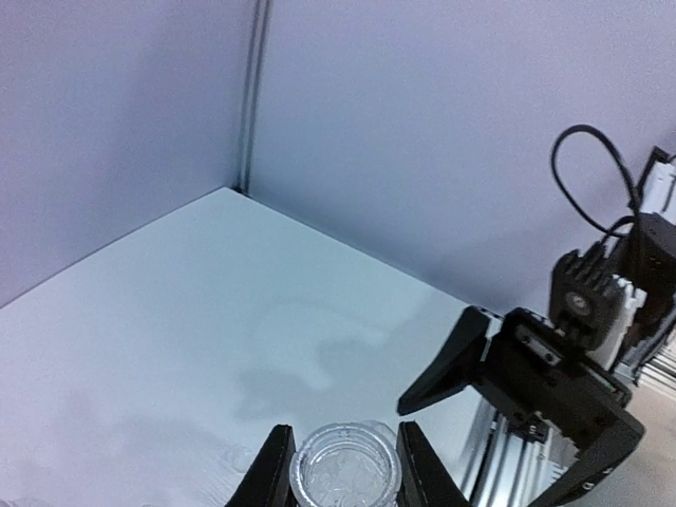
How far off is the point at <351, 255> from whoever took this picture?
Approximately 28.2in.
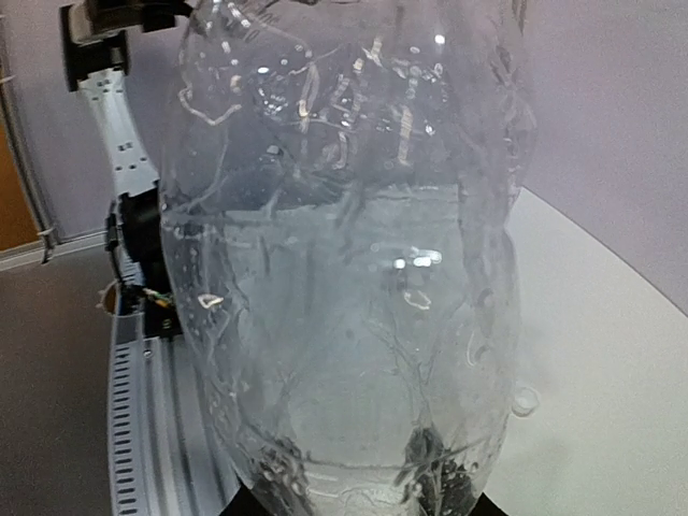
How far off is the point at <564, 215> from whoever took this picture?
Approximately 27.3in.
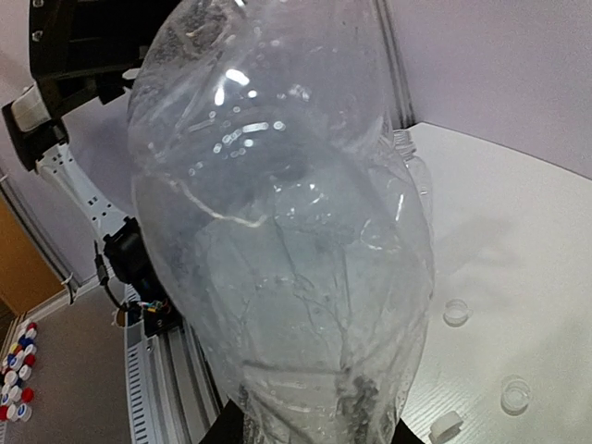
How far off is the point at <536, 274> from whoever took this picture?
Approximately 12.5in.
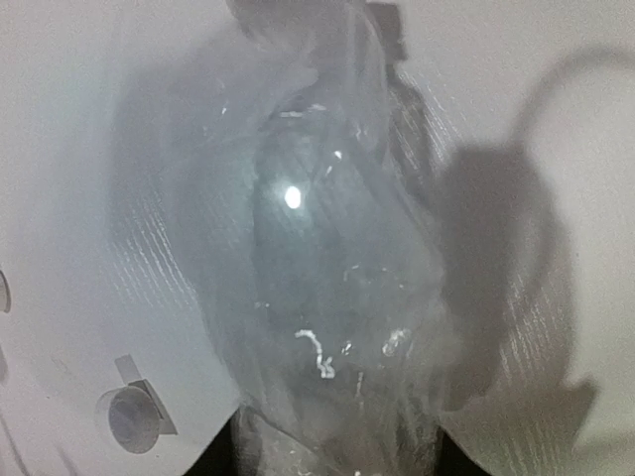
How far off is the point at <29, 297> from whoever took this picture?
Approximately 6.3in.
